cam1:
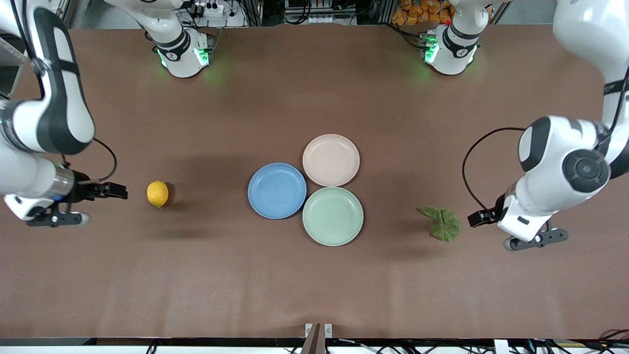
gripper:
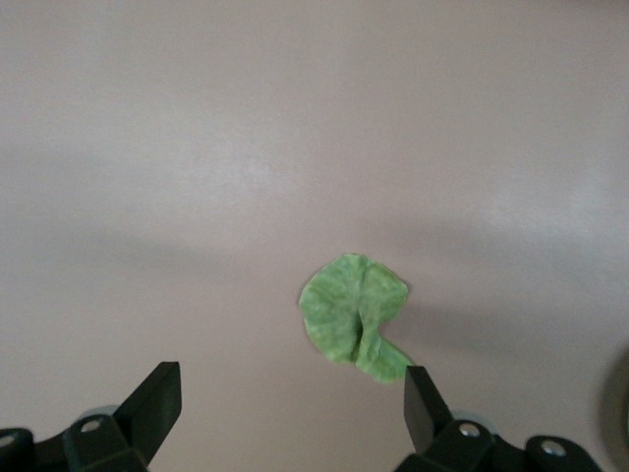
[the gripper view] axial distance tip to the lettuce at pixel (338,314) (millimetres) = 215
